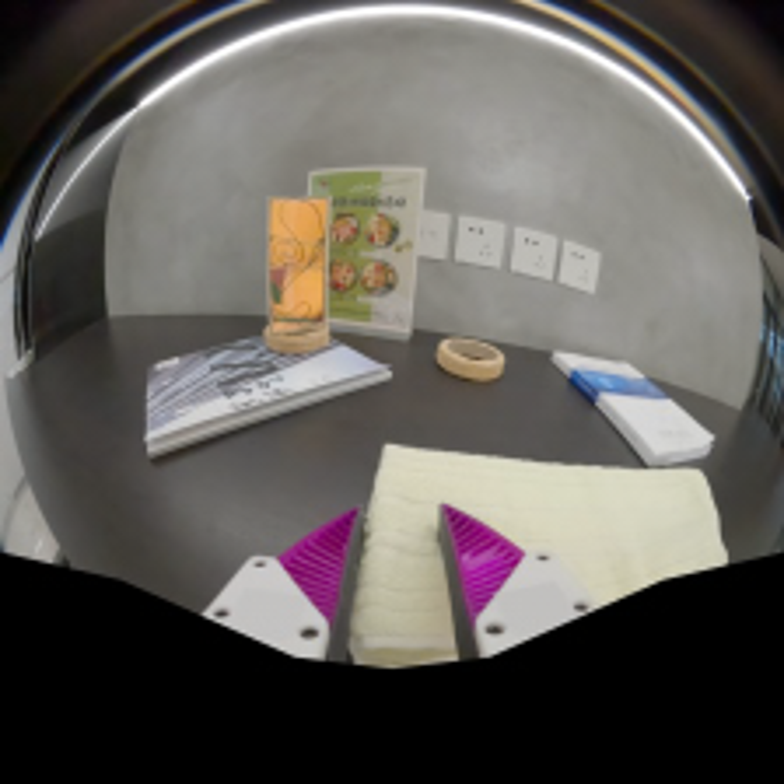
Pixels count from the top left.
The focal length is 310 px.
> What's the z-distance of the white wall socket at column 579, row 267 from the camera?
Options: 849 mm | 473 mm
473 mm
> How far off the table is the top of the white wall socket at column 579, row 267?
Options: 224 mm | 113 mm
224 mm
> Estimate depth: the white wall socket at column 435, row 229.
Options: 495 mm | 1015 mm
495 mm
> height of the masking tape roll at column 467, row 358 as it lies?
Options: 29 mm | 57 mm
29 mm
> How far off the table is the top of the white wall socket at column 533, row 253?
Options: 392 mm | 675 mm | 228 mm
228 mm
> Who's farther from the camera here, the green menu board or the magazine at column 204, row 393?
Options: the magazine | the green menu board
the green menu board
